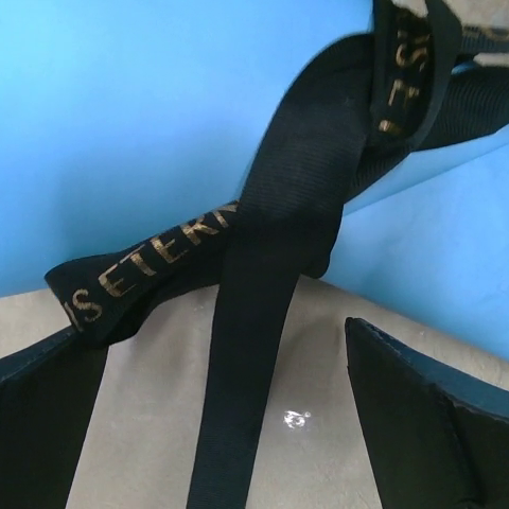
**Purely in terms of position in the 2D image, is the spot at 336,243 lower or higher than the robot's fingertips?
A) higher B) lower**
A)

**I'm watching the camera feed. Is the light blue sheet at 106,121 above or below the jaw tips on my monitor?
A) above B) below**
A)

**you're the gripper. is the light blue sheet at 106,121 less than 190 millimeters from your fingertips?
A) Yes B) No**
A)

